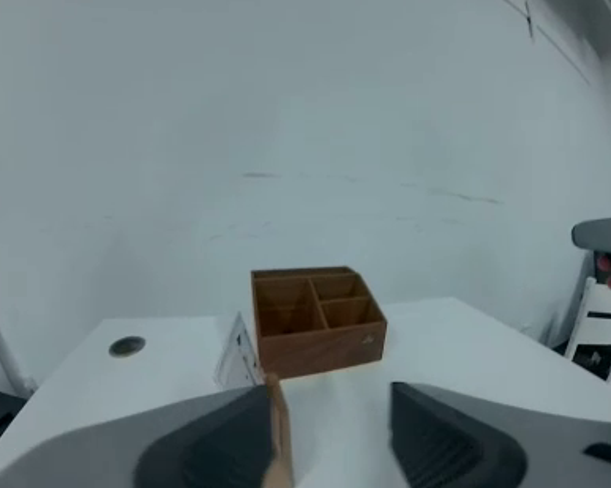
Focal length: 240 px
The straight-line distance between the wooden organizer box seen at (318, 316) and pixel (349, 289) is 0.113 m.
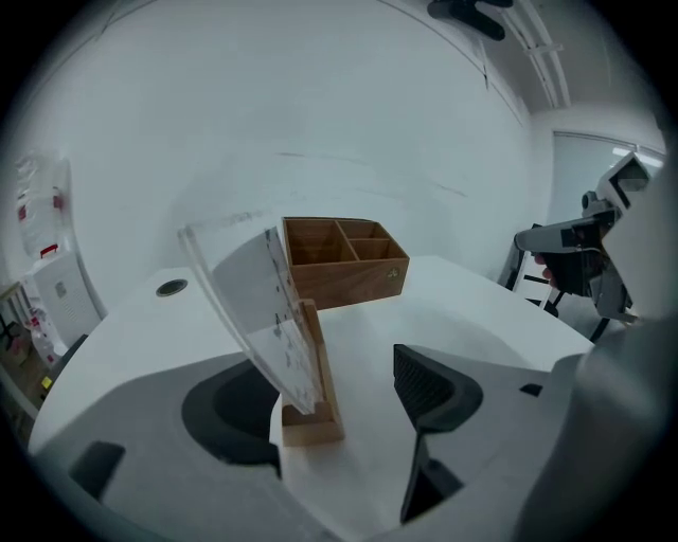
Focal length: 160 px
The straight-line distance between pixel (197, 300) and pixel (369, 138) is 0.740 m.
